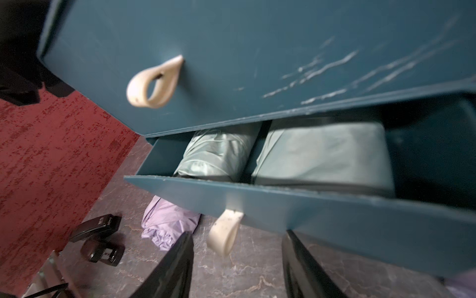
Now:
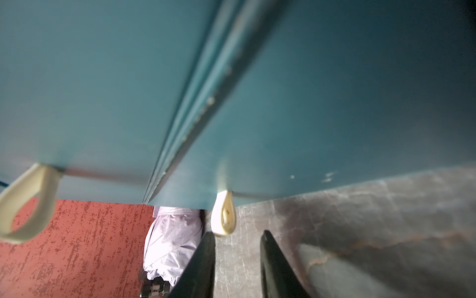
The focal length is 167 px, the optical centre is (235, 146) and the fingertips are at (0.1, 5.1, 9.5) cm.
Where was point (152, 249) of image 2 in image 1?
[163, 213]
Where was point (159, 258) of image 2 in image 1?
[169, 221]
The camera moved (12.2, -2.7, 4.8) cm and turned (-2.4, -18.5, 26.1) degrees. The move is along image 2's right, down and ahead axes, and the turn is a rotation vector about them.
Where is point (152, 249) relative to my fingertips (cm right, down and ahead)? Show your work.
Same point in image 1: (163, 213)
Lens distortion: small
Corrected for the turn = (163, 213) rotated by (2.4, 18.5, -26.1) degrees = (252, 213)
Parallax in x = 252 − 152 = 100 px
Pixels from centre = 252 − 235 = 17 px
Depth = (focal length × move right − pixels from centre × move ahead) ÷ parallax = (167 × 12.2 − 17 × 4.8) ÷ 100 = (2037.4 − 81.6) ÷ 100 = 1955.8 ÷ 100 = 19.6 cm
Right of the camera ≈ -9.7 cm
Down from the camera ≈ 11.4 cm
From the fingertips = (right, down, depth) − fingertips = (-9.7, 11.4, 19.6) − (0.1, 5.1, 9.5) = (-9.8, 6.3, 10.1) cm
If I closed now, would that point be between the fingertips? no
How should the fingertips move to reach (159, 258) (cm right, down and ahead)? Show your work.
Same point in image 1: (169, 221)
Lens distortion: small
Corrected for the turn = (169, 221) rotated by (2.4, 18.5, -26.1) degrees = (260, 219)
Parallax in x = 260 − 159 = 101 px
Pixels from centre = 260 − 235 = 25 px
Depth = (focal length × move right − pixels from centre × move ahead) ÷ parallax = (167 × 12.2 − 25 × 4.8) ÷ 101 = (2037.4 − 120) ÷ 101 = 1917.4 ÷ 101 = 19.0 cm
Right of the camera ≈ -8.6 cm
Down from the camera ≈ 11.9 cm
From the fingertips = (right, down, depth) − fingertips = (-8.6, 11.9, 19.0) − (0.1, 5.1, 9.5) = (-8.7, 6.8, 9.5) cm
If I closed now, would that point be between the fingertips? no
